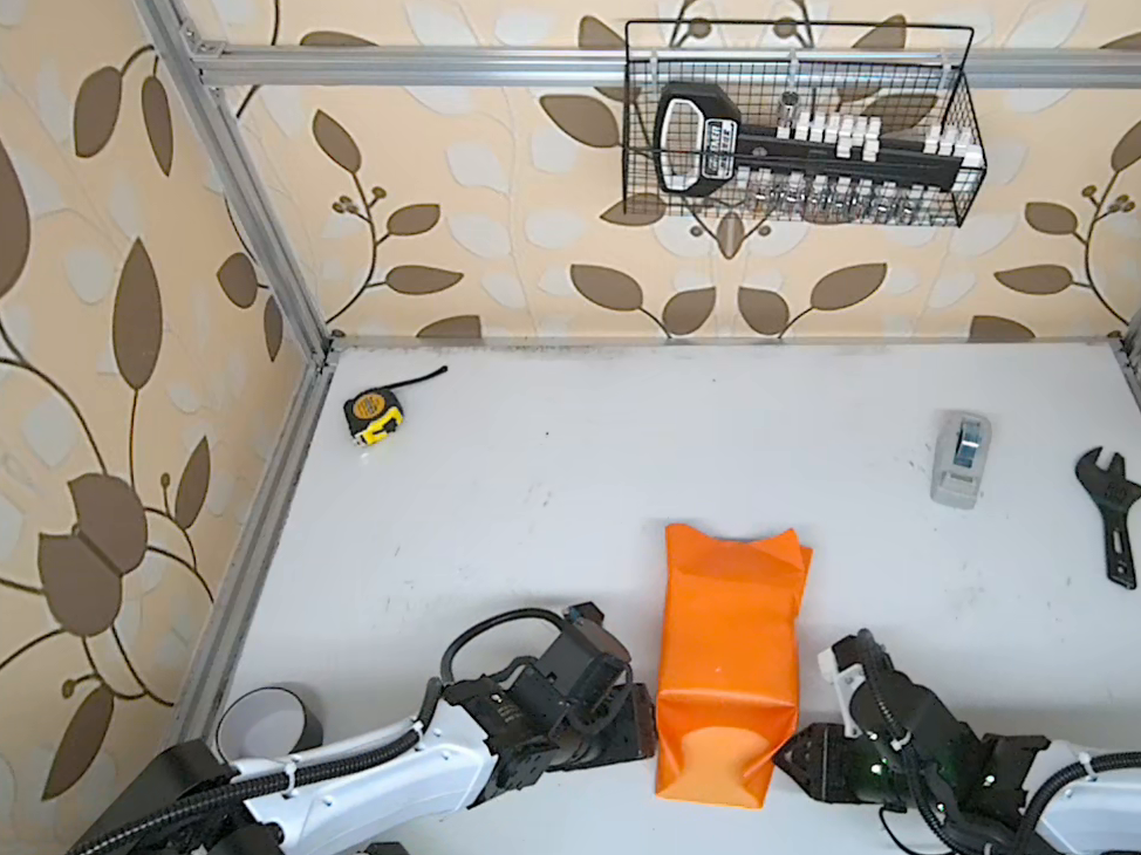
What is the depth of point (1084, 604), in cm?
97.8
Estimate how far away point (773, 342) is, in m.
1.260
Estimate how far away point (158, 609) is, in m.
0.912
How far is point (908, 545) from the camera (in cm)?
101.6
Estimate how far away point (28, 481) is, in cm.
73.1
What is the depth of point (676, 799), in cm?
84.7
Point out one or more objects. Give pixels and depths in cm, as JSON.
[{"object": "back wire basket", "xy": [724, 122], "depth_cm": 83.2}, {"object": "black adjustable wrench", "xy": [1111, 485], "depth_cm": 105.8}, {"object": "socket set rail", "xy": [703, 149], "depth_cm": 86.2}, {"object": "yellow tape measure", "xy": [370, 415], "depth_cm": 110.2}]
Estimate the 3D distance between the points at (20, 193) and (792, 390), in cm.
91.0
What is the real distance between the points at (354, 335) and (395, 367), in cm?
10.3
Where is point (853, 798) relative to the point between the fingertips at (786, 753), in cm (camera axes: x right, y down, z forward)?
4.8, 0.5, -9.1
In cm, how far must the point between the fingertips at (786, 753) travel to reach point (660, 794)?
13.1
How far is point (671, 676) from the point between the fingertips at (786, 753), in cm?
14.0
